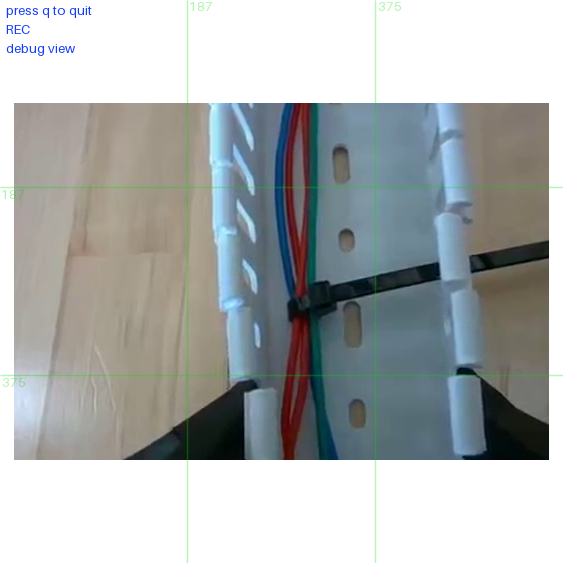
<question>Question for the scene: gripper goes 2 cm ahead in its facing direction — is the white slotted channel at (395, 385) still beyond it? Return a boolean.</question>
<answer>False</answer>
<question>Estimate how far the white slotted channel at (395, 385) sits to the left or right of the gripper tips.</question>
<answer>Right by 1.3 cm</answer>
